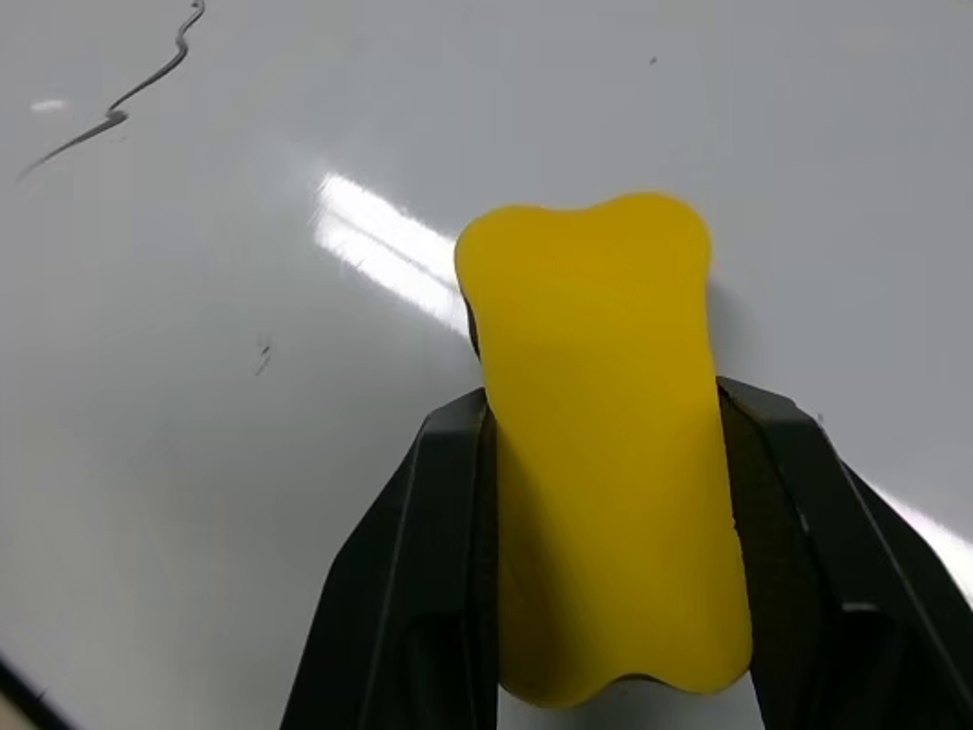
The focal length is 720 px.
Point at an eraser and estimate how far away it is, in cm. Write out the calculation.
Pixel: (605, 440)
Endpoints: (578, 210), (627, 675)
Size in the image = √((627 − 578)² + (675 − 210)²) = 468 px
True size ≈ 5.9 cm
Distance from the camera = focal length × true size / size in the image = 720 × 5.9 / 468 = 9.1 cm
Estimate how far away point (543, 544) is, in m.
0.09
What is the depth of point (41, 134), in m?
0.16
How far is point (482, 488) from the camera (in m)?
0.08
